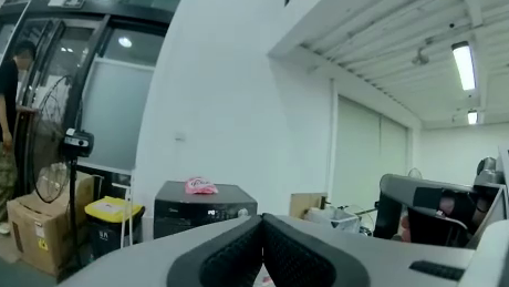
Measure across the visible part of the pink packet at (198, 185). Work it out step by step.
True span ≈ 19.6 cm
Edges: (185, 185), (214, 185)
Span in the image = 214 - 185 = 29 px
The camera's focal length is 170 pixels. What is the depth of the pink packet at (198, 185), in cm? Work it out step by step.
Distance from the camera = focal length × true span / span in the image = 170 × 19.6 / 29 = 114.9 cm
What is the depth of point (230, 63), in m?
1.752
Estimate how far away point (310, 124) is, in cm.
217.3
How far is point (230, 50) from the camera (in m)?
1.758
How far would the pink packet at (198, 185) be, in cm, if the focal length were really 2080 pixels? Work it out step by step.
Distance from the camera = focal length × true span / span in the image = 2080 × 19.6 / 29 = 1405.8 cm
